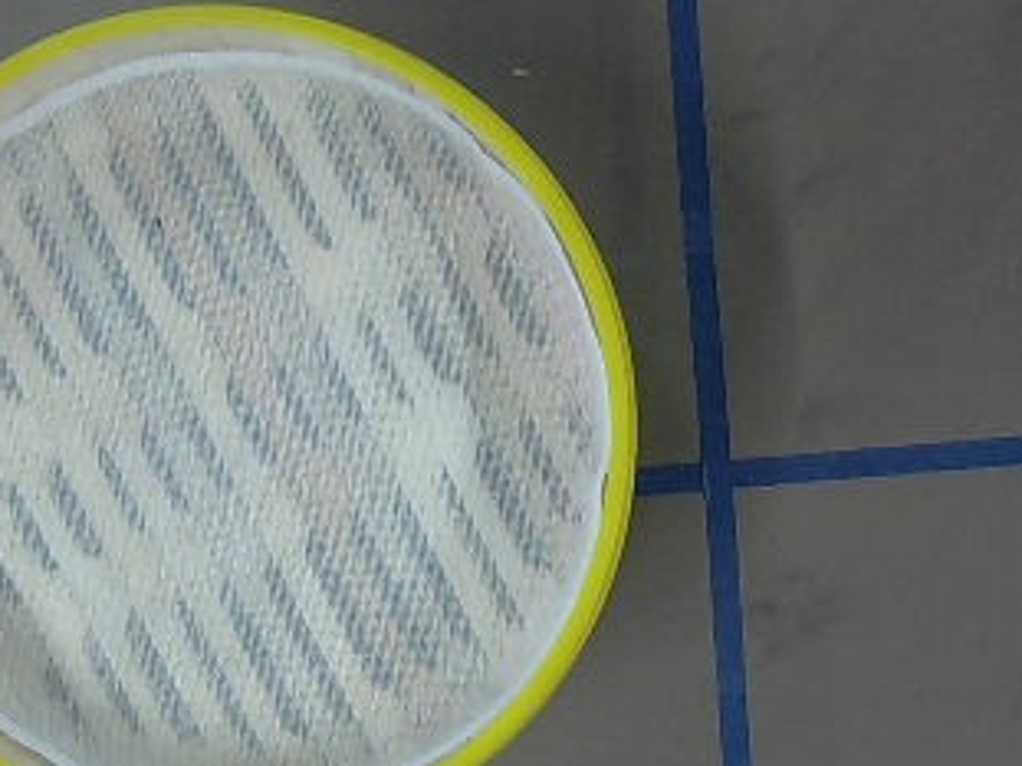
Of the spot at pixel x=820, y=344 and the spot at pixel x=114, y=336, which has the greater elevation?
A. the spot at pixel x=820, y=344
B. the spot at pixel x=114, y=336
B
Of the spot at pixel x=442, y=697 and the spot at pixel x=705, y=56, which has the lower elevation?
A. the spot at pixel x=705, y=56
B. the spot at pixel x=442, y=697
A
